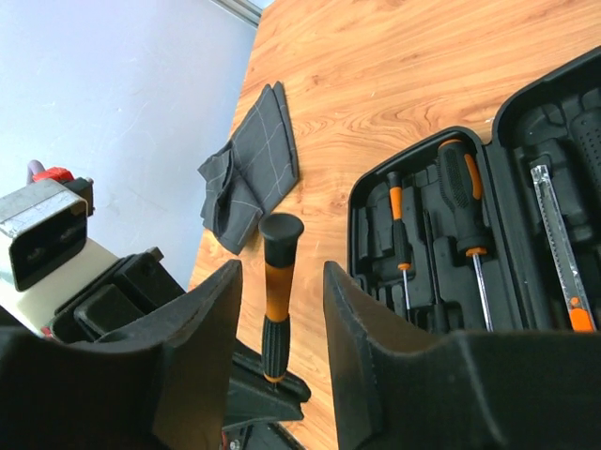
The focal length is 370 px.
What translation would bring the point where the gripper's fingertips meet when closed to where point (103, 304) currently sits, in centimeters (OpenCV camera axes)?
(-8.9, 2.1, 3.0)

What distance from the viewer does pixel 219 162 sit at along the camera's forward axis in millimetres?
657

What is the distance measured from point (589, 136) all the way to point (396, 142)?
184mm

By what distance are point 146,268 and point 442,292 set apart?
0.211m

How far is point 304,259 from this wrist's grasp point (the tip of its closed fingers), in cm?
32.1

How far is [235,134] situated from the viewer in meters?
0.718

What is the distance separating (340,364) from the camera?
88mm

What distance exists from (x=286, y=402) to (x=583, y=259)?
0.198 metres

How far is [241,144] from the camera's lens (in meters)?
0.687

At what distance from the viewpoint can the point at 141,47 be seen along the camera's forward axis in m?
0.726

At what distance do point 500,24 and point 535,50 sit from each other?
5.0 centimetres

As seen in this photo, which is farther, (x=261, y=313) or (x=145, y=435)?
(x=261, y=313)

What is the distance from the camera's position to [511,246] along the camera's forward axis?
242mm

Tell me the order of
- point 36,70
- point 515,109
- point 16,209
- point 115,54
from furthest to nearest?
point 115,54 > point 36,70 > point 515,109 > point 16,209

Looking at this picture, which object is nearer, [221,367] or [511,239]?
[221,367]

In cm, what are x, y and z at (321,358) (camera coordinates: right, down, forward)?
(2.6, 15.0, 40.0)

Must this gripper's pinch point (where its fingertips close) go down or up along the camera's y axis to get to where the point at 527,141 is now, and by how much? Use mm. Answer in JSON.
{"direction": "up", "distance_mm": 80}

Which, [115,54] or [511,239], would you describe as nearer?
[511,239]

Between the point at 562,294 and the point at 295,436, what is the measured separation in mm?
312

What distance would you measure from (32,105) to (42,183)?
1.975 feet

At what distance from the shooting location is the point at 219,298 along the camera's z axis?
4.06 inches

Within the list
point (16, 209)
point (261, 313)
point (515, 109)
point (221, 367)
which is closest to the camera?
point (221, 367)

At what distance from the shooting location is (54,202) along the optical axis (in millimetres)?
171

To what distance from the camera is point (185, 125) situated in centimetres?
78.5

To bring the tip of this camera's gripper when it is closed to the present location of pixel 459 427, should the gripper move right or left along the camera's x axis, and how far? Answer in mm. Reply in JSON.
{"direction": "right", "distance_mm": 22}

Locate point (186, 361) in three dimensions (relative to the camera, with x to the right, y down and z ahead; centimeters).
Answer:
(-2.2, 2.8, 7.2)

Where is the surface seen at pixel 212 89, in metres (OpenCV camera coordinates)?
(-0.190, -0.296, 0.812)
